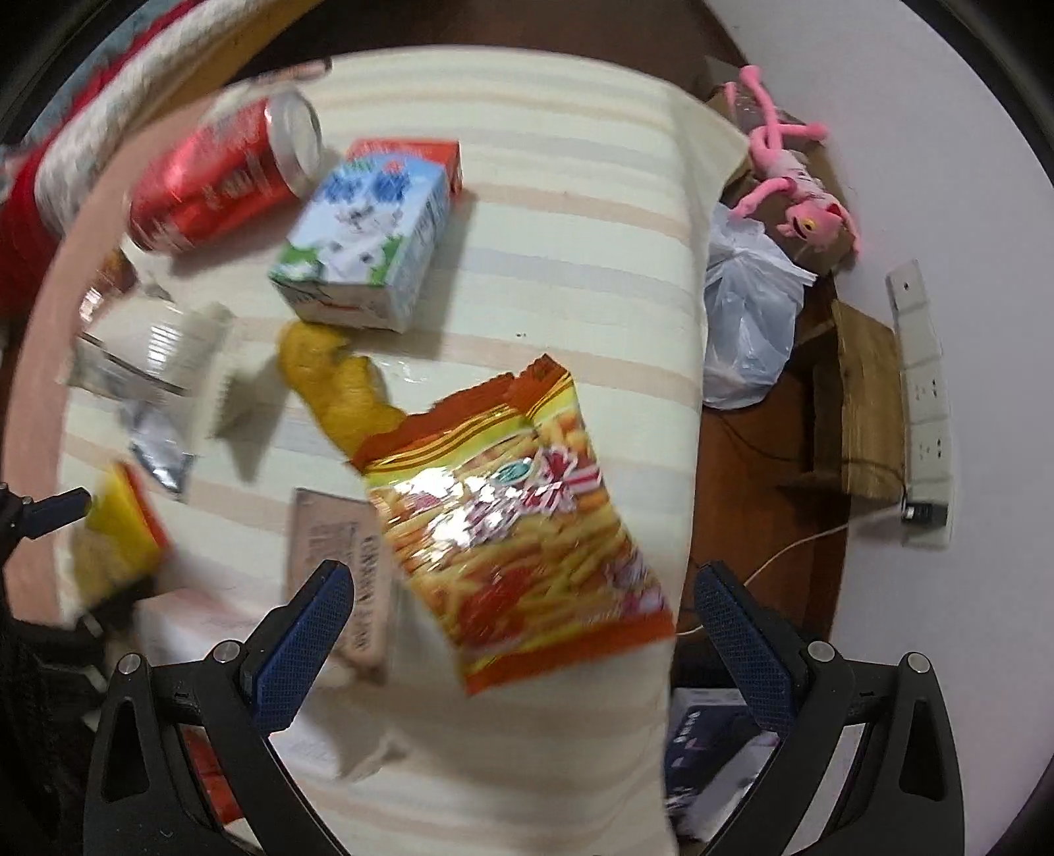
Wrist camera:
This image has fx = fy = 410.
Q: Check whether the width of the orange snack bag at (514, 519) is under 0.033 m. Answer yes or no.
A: no
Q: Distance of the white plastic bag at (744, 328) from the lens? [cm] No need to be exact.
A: about 51 cm
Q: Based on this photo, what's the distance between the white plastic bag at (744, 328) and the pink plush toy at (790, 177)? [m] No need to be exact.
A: about 0.27 m
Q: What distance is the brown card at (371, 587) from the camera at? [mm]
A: about 129 mm
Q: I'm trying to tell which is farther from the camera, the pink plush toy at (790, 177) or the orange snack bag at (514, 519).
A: the pink plush toy
